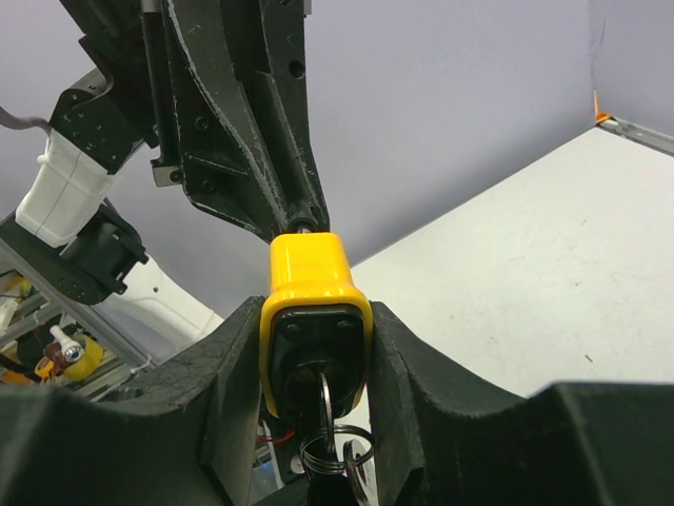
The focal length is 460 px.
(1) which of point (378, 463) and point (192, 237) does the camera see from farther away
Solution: point (192, 237)
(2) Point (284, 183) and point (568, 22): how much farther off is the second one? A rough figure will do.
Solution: 62 centimetres
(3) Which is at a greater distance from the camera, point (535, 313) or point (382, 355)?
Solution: point (535, 313)
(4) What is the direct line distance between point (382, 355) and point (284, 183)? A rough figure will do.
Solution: 10 centimetres
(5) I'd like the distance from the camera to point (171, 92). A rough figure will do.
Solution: 21 centimetres
